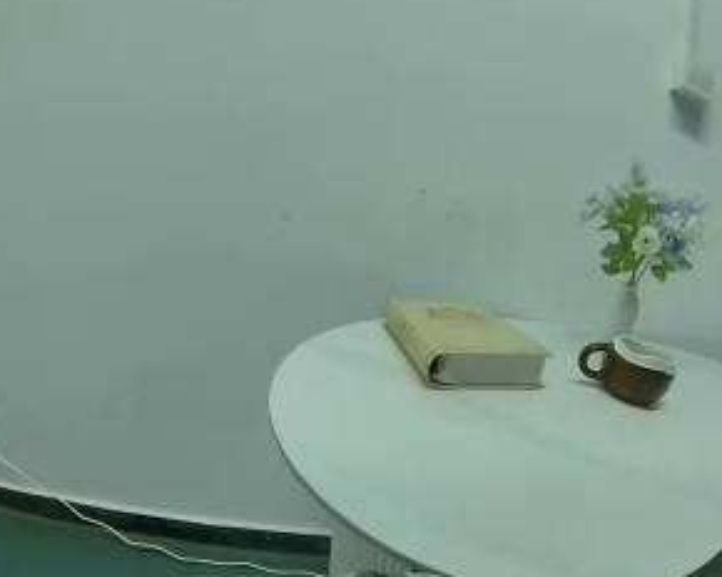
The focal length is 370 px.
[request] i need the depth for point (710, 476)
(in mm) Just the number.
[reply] 264
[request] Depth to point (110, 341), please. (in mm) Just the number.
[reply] 757
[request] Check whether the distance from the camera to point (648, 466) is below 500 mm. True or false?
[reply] True
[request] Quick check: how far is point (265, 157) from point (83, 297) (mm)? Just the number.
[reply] 494
